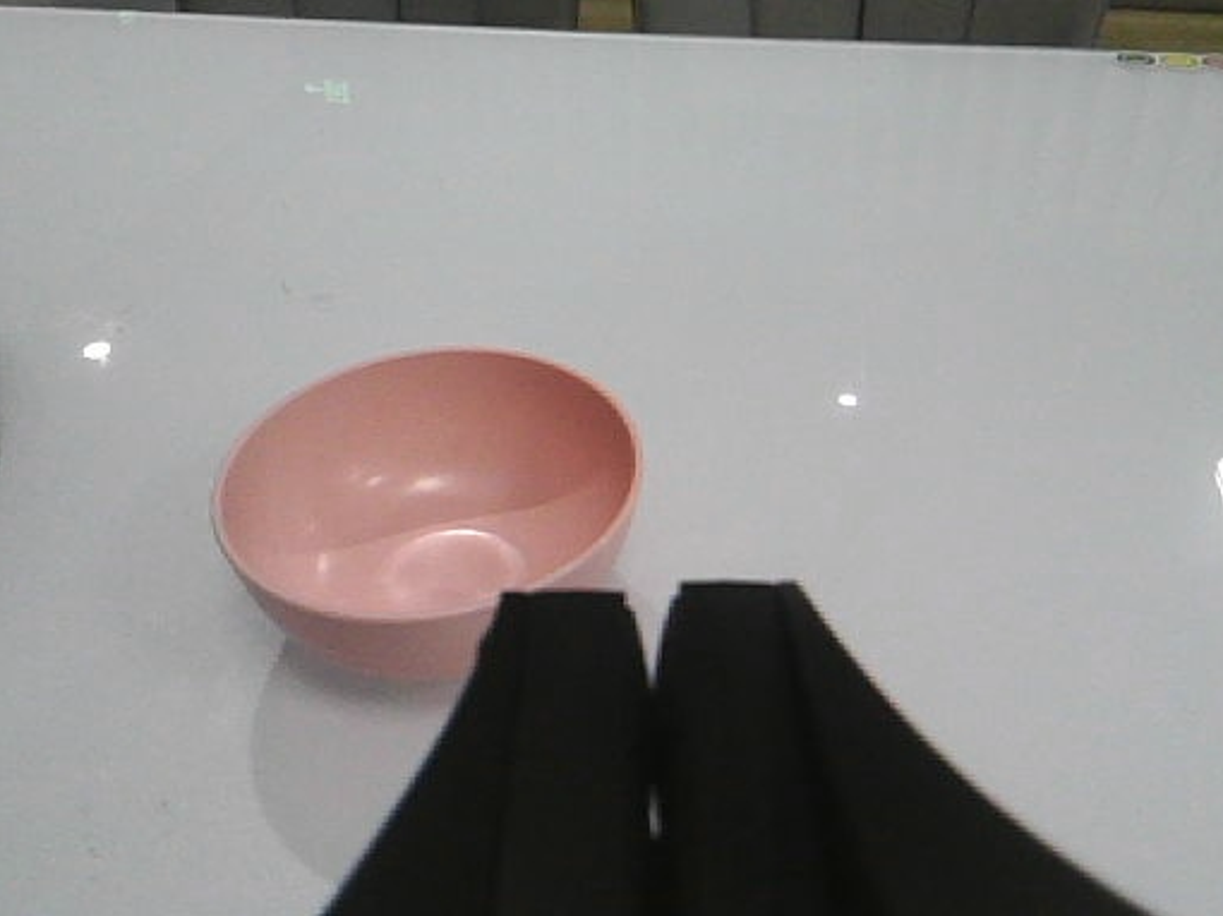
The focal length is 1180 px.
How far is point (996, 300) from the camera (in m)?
0.567
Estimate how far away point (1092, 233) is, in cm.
62.0
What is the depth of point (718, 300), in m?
0.570
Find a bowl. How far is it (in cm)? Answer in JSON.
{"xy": [430, 483], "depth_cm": 42.6}
